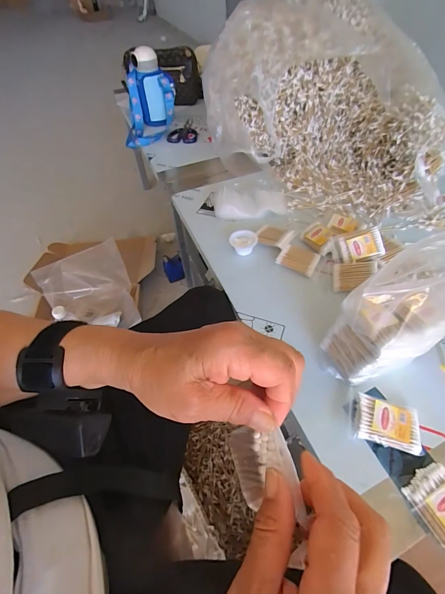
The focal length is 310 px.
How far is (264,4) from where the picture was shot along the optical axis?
66.4 cm

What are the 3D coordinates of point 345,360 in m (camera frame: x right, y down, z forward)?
(0.170, 0.085, 0.432)

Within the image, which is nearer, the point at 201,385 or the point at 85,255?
the point at 201,385

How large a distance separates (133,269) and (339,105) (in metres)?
0.967

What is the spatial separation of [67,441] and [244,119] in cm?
77.9

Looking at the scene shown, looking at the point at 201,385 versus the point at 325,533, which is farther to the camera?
the point at 201,385

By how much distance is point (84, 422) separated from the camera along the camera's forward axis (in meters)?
0.244

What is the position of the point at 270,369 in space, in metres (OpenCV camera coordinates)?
(0.030, 0.043, 0.195)

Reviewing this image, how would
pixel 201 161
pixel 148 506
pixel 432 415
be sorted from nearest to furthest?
pixel 148 506 → pixel 432 415 → pixel 201 161

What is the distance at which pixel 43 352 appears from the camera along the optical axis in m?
0.235

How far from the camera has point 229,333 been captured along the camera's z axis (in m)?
0.197

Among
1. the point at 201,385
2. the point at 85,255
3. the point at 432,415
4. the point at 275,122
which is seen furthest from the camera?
the point at 85,255

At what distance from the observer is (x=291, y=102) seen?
71.5 centimetres

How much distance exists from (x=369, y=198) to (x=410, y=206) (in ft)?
0.284

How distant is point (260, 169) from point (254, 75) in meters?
0.215

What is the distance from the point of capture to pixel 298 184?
72.3 cm

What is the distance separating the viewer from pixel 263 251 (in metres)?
0.612

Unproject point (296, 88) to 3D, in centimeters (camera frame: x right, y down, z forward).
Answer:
(17.6, -50.0, 69.5)

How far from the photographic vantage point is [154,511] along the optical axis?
1.182 feet

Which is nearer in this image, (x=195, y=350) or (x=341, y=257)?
(x=195, y=350)

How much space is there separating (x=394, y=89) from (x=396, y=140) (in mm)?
213

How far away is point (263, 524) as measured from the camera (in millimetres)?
182

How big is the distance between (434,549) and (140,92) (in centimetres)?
138.4
